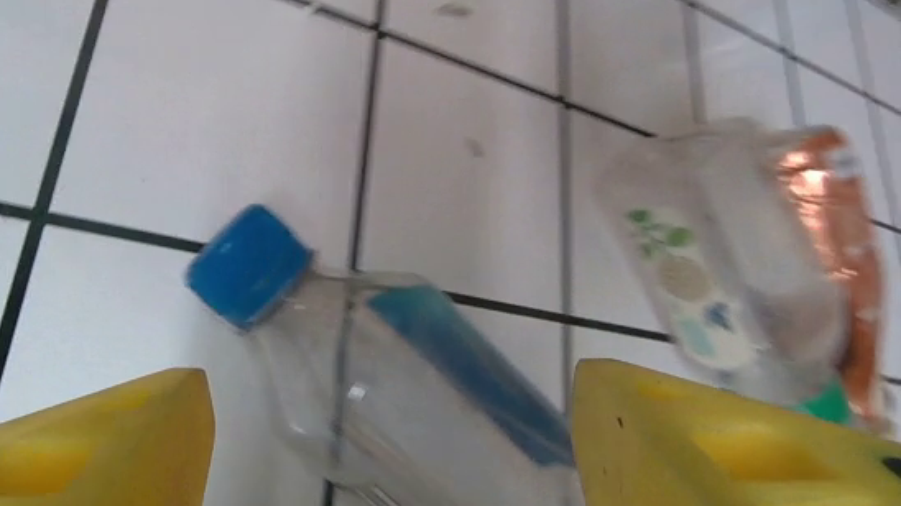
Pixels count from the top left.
Nearer to camera: the blue-capped bottle, or the blue cap?
a. the blue-capped bottle
b. the blue cap
b.
Ignore everything else; how wide is the blue cap?
a. 0.029m
b. 0.062m
a.
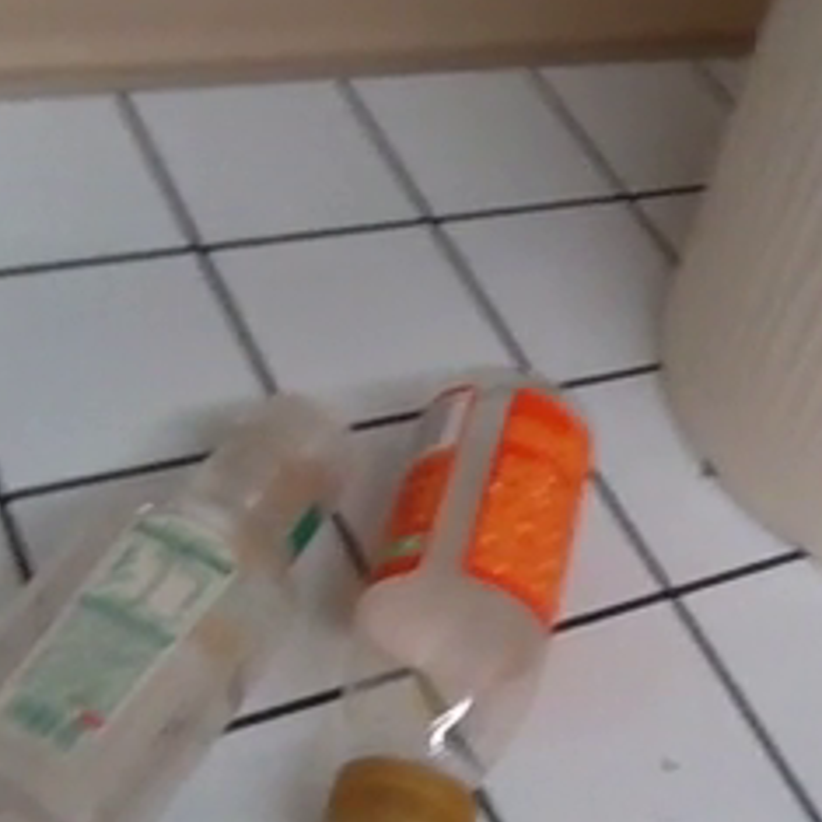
Ignore everything else; how wide is the green label at (x=173, y=568)?
a. 0.028m
b. 0.016m
a.
